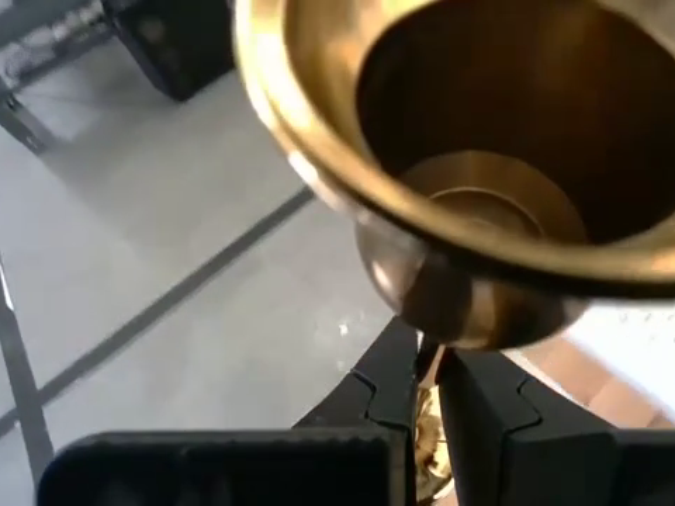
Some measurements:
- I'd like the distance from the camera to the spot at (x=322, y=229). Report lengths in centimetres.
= 164.0
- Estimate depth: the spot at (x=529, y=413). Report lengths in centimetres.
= 5.9
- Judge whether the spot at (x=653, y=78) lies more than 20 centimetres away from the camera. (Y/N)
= N
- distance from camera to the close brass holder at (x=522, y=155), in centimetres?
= 8.8
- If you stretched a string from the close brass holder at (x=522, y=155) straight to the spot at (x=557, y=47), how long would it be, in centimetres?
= 2.0
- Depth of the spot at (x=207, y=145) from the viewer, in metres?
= 2.111
